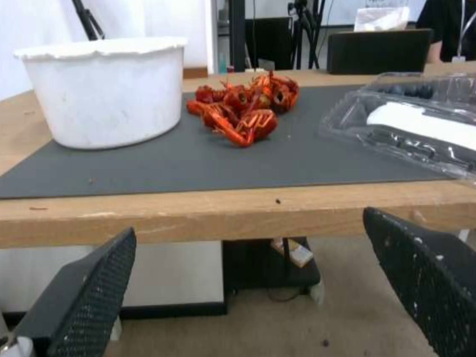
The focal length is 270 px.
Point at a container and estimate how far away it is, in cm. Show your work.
Pixel: (107, 94)
Opposite edges: (38, 100), (182, 86)
Size in pixels = sqrt((182 - 38)^2 + (100 - 86)^2) = 145 px
Actual size ≈ 18.3 cm
Depth = focal length * actual size / size in pixels = 270 * 18.3 / 145 = 34.1 cm
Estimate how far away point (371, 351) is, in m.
1.03
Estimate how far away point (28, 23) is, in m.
0.76
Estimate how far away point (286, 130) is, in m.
0.38
